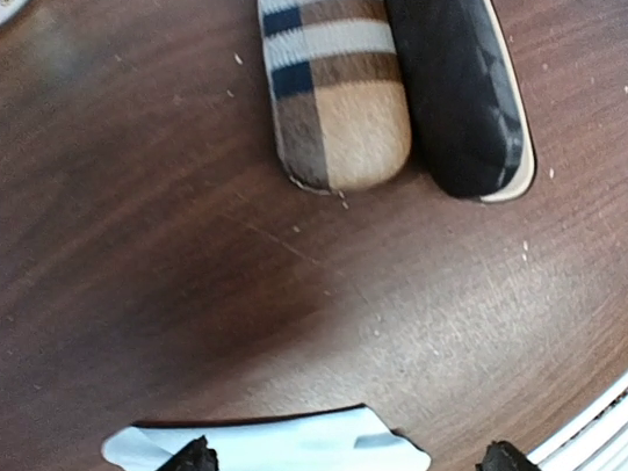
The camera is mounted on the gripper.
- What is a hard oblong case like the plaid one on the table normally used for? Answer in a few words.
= Probably holding eyeglasses
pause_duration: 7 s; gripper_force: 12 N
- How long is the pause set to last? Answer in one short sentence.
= The pause is set to last 7 seconds.
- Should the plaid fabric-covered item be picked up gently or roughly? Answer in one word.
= Gently
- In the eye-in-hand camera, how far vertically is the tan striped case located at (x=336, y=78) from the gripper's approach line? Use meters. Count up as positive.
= 0.095
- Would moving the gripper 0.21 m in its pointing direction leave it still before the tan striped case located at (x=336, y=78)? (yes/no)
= no
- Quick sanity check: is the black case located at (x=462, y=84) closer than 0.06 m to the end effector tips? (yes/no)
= no
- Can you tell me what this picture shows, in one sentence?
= A plaid fabric-covered case and a glossy black rounded object lie side by side on a dark brown wood-look surface, with a pale, folded-looking item near the bottom edge.
